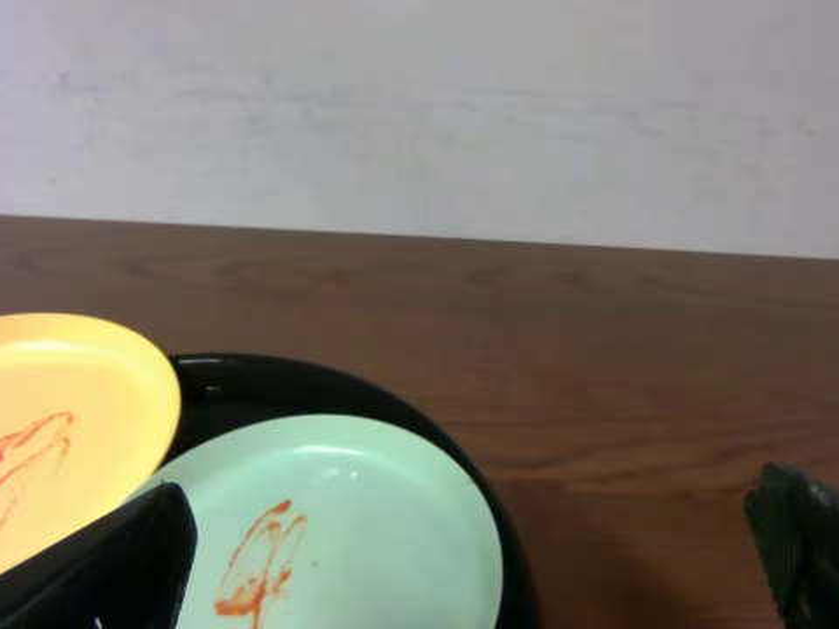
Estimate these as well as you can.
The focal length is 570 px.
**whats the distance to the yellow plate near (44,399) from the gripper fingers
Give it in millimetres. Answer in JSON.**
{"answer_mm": 330}

